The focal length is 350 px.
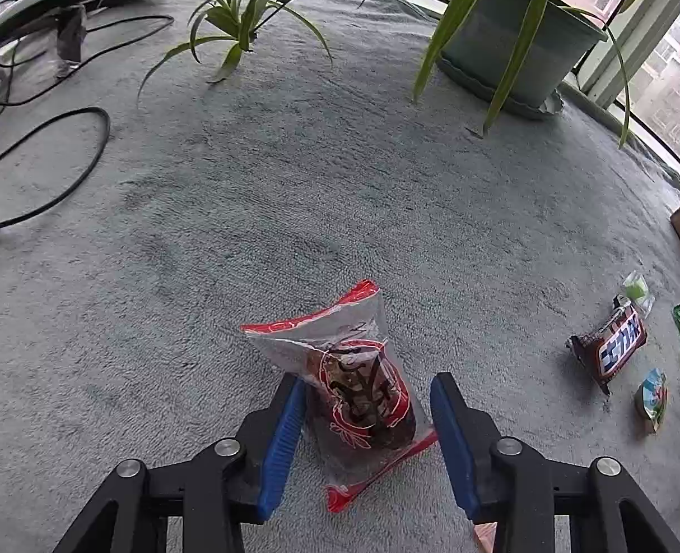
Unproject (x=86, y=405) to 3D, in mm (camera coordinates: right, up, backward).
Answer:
(-107, -51, -107)

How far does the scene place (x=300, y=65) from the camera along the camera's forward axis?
0.767 ft

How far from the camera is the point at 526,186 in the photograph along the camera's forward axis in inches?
8.34

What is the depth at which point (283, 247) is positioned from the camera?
15.7 centimetres

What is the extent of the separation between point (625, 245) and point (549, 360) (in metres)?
0.157

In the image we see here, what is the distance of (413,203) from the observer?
0.182 m

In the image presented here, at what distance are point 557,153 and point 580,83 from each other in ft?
0.725

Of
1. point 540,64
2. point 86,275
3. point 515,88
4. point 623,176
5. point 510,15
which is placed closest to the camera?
point 86,275

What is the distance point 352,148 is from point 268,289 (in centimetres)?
10.2

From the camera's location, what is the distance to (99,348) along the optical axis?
120 millimetres

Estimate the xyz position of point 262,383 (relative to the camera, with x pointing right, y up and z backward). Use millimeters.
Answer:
(-30, -41, -127)

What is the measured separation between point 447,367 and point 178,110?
0.221 meters

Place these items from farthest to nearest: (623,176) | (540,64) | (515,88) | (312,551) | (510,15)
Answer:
(623,176)
(515,88)
(540,64)
(510,15)
(312,551)

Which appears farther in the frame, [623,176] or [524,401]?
[623,176]

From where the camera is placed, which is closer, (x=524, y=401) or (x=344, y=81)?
(x=524, y=401)

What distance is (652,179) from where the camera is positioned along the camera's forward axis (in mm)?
294

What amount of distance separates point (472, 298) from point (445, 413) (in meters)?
0.083

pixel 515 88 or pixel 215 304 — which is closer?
pixel 215 304

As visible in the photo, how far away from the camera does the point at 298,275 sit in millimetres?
151

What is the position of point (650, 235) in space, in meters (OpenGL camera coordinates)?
(0.298, 0.045, -0.231)

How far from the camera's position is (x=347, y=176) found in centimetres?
18.3

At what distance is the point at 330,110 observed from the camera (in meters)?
0.209

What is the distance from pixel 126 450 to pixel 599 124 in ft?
1.755
